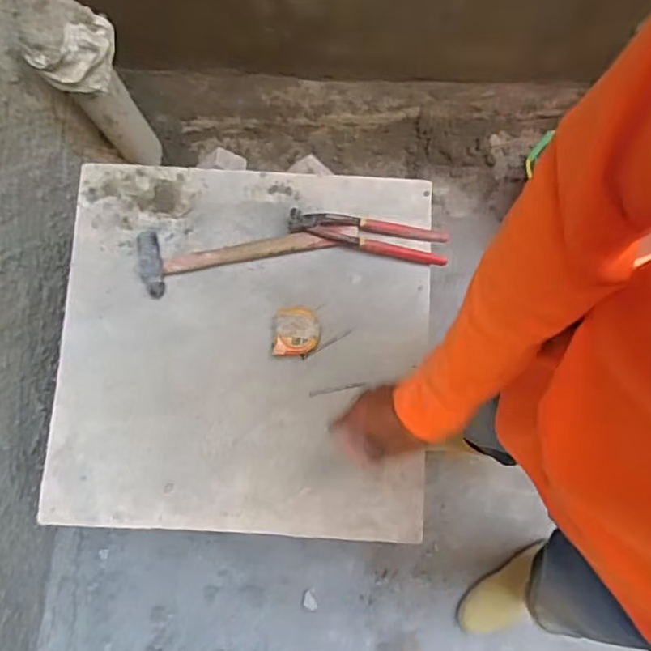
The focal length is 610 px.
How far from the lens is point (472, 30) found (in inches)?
49.30

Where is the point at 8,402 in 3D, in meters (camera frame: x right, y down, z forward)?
(-0.531, 0.130, 1.022)

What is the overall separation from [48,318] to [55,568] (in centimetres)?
49.4

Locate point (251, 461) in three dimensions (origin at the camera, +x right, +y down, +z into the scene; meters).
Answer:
(-0.098, 0.179, 0.803)

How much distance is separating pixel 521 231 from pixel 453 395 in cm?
15.8

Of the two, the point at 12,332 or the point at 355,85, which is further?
the point at 355,85

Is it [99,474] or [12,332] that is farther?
[12,332]

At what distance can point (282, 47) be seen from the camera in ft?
4.305

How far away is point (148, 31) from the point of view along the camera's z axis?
1.252 meters

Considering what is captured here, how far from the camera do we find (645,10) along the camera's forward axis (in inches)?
46.09

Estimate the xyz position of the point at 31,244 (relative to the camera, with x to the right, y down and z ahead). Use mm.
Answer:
(-515, -143, 1071)

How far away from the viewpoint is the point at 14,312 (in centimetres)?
102.9

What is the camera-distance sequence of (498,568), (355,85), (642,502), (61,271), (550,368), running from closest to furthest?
(642,502), (550,368), (61,271), (498,568), (355,85)

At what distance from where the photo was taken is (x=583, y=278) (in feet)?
1.514

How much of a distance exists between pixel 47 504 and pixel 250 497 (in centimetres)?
26.3

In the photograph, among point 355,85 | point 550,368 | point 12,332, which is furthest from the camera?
point 355,85

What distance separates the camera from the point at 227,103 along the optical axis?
4.731 feet

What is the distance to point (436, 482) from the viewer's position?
135.0 centimetres

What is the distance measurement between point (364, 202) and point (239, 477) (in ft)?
1.360

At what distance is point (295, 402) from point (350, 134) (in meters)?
0.863

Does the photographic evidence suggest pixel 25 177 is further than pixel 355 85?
No

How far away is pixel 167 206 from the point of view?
869mm

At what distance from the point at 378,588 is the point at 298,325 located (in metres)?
0.743
